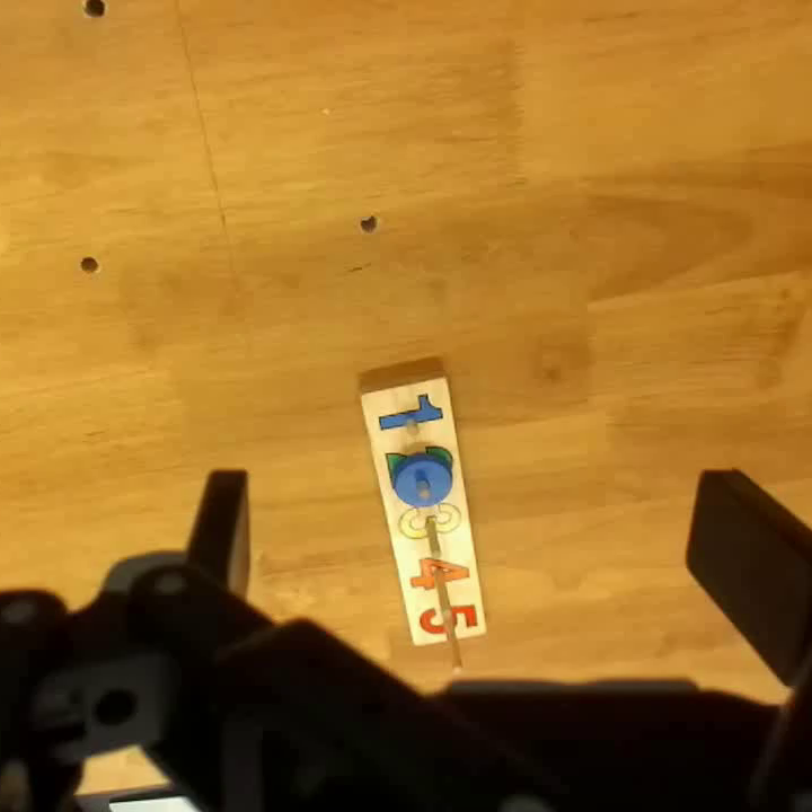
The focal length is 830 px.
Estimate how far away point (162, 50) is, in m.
0.420
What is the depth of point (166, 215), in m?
0.460
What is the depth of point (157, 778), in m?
0.694
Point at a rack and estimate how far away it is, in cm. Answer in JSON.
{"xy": [407, 554], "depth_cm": 57.1}
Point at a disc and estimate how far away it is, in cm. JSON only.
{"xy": [417, 482], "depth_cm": 53.0}
